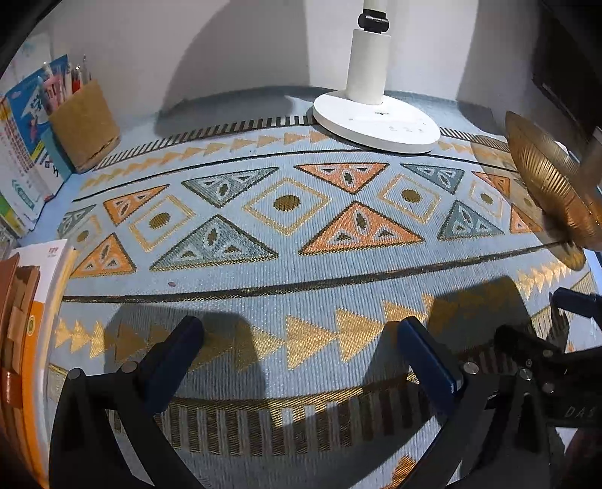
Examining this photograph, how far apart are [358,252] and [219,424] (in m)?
0.125

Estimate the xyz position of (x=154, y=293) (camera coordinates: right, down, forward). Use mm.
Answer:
(-91, 27, 123)

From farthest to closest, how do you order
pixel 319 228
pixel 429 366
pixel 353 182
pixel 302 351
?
1. pixel 353 182
2. pixel 319 228
3. pixel 302 351
4. pixel 429 366

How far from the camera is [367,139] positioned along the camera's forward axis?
0.640 ft

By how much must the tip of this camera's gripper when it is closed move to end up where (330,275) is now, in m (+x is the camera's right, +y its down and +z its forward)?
(0.019, -0.021, 0.000)

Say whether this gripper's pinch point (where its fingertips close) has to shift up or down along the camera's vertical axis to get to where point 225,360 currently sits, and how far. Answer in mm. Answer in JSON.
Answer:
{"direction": "down", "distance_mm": 20}

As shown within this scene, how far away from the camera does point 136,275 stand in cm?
13.0

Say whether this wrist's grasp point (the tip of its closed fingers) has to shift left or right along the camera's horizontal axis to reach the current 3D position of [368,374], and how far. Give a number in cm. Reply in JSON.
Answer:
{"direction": "right", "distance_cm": 3.5}

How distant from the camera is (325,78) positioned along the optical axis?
0.899ft

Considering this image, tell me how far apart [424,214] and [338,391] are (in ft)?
0.452

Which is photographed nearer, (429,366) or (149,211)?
(429,366)

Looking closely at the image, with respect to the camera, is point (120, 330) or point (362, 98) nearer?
point (120, 330)

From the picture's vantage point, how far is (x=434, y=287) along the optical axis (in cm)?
12.4

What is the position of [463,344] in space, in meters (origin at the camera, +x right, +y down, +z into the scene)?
(0.097, 0.055, 0.103)

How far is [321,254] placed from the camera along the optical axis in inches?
5.46

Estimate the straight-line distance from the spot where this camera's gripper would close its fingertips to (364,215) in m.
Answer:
0.080

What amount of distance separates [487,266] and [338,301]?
12.3 cm

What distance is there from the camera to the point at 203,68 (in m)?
0.237

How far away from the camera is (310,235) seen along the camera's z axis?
0.147 meters

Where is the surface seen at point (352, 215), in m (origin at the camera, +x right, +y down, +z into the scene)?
(0.038, -0.024, 0.156)

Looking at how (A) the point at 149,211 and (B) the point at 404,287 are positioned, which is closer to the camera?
(B) the point at 404,287

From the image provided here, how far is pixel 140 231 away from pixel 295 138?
0.554 ft

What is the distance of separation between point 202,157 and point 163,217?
0.080 meters

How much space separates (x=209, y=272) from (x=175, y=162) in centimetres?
14.5

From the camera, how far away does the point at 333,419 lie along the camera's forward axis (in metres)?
0.087

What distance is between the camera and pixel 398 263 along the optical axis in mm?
135

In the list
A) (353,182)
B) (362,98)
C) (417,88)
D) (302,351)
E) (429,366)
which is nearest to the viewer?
(429,366)
